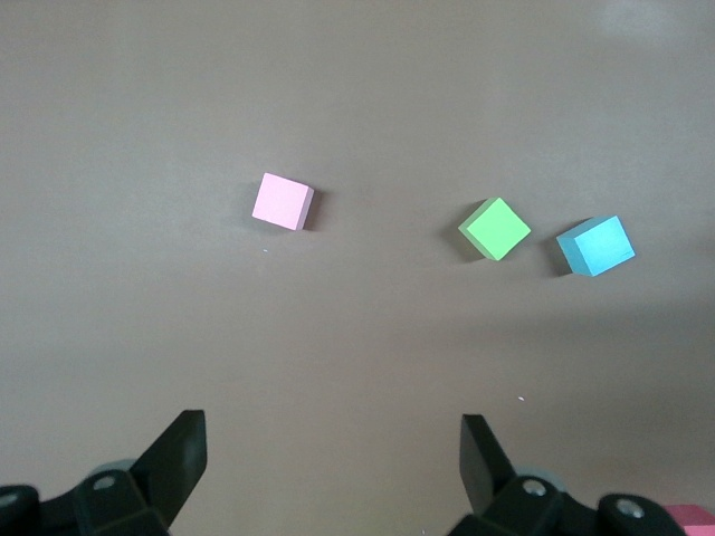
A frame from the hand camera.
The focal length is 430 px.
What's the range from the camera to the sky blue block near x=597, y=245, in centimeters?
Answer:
About 56.3 centimeters.
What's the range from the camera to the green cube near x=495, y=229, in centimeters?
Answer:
About 56.4 centimeters.
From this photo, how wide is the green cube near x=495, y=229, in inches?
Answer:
About 2.6 inches.
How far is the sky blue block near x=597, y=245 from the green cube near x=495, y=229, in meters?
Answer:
About 0.135 meters.
